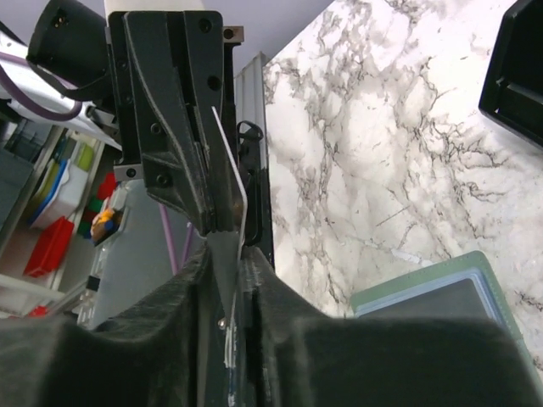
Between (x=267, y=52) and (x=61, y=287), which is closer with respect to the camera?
(x=267, y=52)

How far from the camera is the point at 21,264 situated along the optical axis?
6.104ft

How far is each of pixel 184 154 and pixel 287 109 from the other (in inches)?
14.64

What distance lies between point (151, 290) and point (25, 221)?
180.9 centimetres

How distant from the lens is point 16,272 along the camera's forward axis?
1828 millimetres

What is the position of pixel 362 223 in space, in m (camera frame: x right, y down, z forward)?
(0.082, 0.018, 0.339)

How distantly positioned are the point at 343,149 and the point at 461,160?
0.423 ft

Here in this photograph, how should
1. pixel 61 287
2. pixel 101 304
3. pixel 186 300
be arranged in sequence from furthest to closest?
pixel 61 287 > pixel 101 304 > pixel 186 300

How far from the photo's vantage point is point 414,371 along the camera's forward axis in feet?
0.103

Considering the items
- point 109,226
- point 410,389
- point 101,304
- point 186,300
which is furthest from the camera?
point 109,226

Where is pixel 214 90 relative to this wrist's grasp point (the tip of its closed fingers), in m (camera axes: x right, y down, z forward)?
(-0.013, -0.080, 0.047)

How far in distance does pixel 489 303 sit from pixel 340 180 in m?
0.186

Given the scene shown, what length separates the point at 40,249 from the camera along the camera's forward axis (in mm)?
1923

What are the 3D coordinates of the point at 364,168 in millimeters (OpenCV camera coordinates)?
(90, -34, 367)

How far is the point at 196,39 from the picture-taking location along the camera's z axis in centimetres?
19.3

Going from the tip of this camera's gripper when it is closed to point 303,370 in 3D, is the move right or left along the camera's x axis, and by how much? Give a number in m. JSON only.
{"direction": "right", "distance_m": 0.021}

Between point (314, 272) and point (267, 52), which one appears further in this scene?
point (267, 52)

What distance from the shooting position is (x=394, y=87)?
386 millimetres

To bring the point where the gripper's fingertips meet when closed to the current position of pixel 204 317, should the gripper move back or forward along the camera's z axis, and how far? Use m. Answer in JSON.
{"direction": "back", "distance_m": 0.045}

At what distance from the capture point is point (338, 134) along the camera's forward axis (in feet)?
1.368

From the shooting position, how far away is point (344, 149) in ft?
1.310

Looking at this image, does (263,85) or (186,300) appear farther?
(263,85)

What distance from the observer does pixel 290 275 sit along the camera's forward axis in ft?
1.232

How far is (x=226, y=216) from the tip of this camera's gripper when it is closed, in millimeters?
15

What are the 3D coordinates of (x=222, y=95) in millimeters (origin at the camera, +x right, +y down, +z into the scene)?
(-27, -58, 197)

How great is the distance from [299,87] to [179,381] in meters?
0.498

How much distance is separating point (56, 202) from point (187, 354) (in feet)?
7.281
